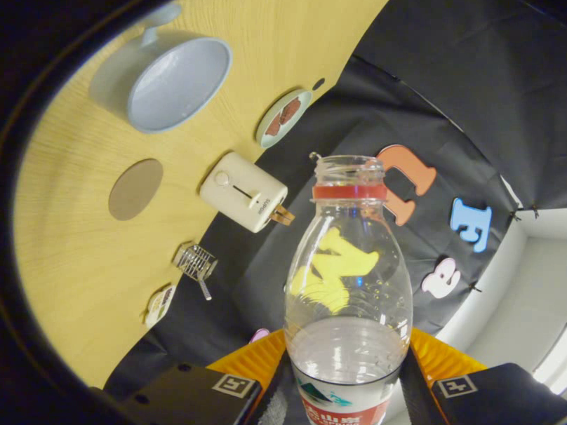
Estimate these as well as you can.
**Question:** Pick the farther one: the bottle at 348,304 or the toaster at 244,191.
**Answer:** The toaster, it's more distant.

**Question:** Which is closer: the surface at 507,212, the surface at 316,102?
**Answer:** The surface at 316,102, I think.

**Question:** Which sits in front relative to the camera, the surface at 196,257 or the surface at 382,79?
**Answer:** The surface at 196,257 is the nearer one.

**Question:** Does the surface at 361,180 or the surface at 172,331 sit farther from the camera?
**Answer:** It would be the surface at 172,331.

**Question:** More than 2 inches between the camera and the surface at 332,360? True or false?
**Answer:** true

**Question:** Measure how far the toaster at 244,191 and the bottle at 348,304 are from each other. [inches] A rough figure will do.
**Answer:** 16 inches or so.

**Question:** How far does the surface at 361,180 sit from the surface at 507,212 in inches? A rough figure will do.
**Answer:** Around 64 inches, point to point.

